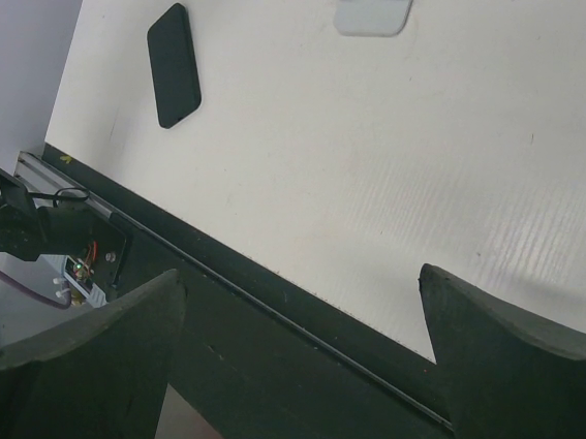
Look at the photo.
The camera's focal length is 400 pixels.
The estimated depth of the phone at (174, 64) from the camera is 49.3 cm.
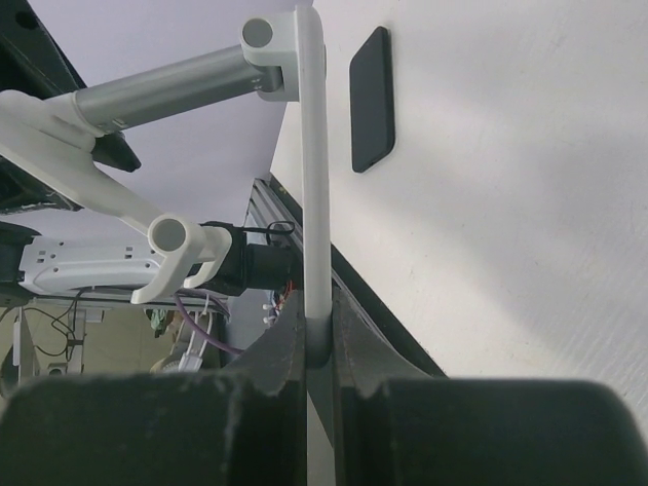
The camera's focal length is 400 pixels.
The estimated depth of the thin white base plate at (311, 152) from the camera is 11.1 cm.
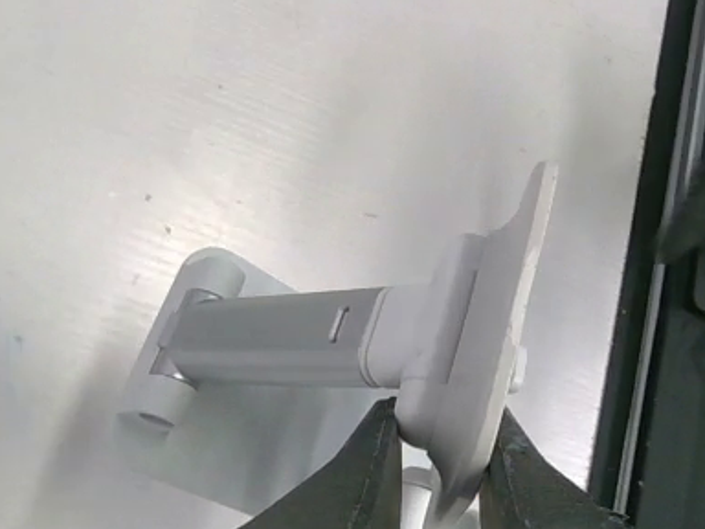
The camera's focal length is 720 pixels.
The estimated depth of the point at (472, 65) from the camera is 43.6 cm.
